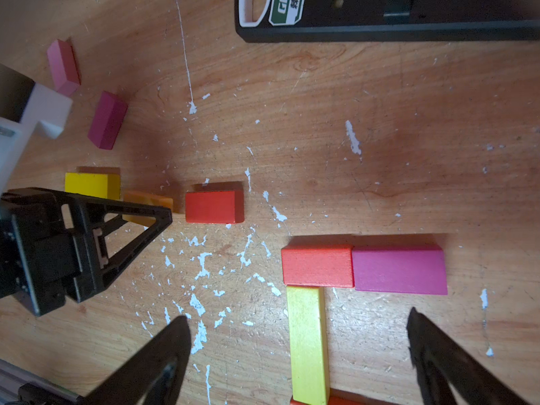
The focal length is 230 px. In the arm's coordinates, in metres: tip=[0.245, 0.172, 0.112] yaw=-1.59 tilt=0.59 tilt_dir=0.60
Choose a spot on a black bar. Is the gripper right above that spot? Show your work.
Black bar: pixel (393, 29)
Going straight down, the gripper lands at: (341, 270)
Error right in the picture ~ 0.037 m
Error up in the picture ~ 0.164 m
Picture right, in the arm's axes = (cos(yaw), sin(yaw)) = (cos(-1.59), sin(-1.59)) = (-0.019, -1.000)
Picture up, in the arm's axes = (-sin(yaw), cos(yaw)) = (1.000, -0.019)
Move = error right * picture right + error up * picture up = 0.037 * (-0.019, -1.000) + 0.164 * (1.000, -0.019) = (0.163, -0.040) m
Goal = tip + move = (0.245, 0.172) + (0.163, -0.040) = (0.408, 0.132) m
Distance to move = sqrt(0.163**2 + (-0.040)**2) = 0.168 m
Lined up (within 0.02 m)? 0.168 >= 0.02, so no
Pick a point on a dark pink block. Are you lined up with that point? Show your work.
Dark pink block: pixel (107, 119)
Going straight down, the gripper lands at: (341, 270)
Error right in the picture ~ -0.283 m
Error up in the picture ~ 0.140 m
Picture right, in the arm's axes = (cos(yaw), sin(yaw)) = (cos(-1.59), sin(-1.59)) = (-0.019, -1.000)
Picture up, in the arm's axes = (-sin(yaw), cos(yaw)) = (1.000, -0.019)
Move = error right * picture right + error up * picture up = -0.283 * (-0.019, -1.000) + 0.140 * (1.000, -0.019) = (0.145, 0.280) m
Goal = tip + move = (0.245, 0.172) + (0.145, 0.280) = (0.390, 0.452) m
Distance to move = sqrt(0.145**2 + 0.280**2) = 0.315 m
Lined up (within 0.02 m)? 0.315 >= 0.02, so no
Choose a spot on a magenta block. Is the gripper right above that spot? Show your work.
Magenta block: pixel (399, 268)
Going straight down, the gripper lands at: (341, 270)
Error right in the picture ~ 0.041 m
Error up in the picture ~ 0.006 m
Picture right, in the arm's axes = (cos(yaw), sin(yaw)) = (cos(-1.59), sin(-1.59)) = (-0.019, -1.000)
Picture up, in the arm's axes = (-sin(yaw), cos(yaw)) = (1.000, -0.019)
Move = error right * picture right + error up * picture up = 0.041 * (-0.019, -1.000) + 0.006 * (1.000, -0.019) = (0.005, -0.041) m
Goal = tip + move = (0.245, 0.172) + (0.005, -0.041) = (0.250, 0.131) m
Distance to move = sqrt(0.005**2 + (-0.041)**2) = 0.041 m
Lined up (within 0.02 m)? 0.041 >= 0.02, so no
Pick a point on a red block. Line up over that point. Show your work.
Red block: pixel (316, 266)
Going straight down, the gripper lands at: (341, 270)
Error right in the picture ~ -0.020 m
Error up in the picture ~ 0.001 m
Picture right, in the arm's axes = (cos(yaw), sin(yaw)) = (cos(-1.59), sin(-1.59)) = (-0.019, -1.000)
Picture up, in the arm's axes = (-sin(yaw), cos(yaw)) = (1.000, -0.019)
Move = error right * picture right + error up * picture up = -0.020 * (-0.019, -1.000) + 0.001 * (1.000, -0.019) = (0.001, 0.020) m
Goal = tip + move = (0.245, 0.172) + (0.001, 0.020) = (0.246, 0.192) m
Distance to move = sqrt(0.001**2 + 0.020**2) = 0.02002 m
Lined up before the move (within 0.02 m)? 0.02002 >= 0.02, so no
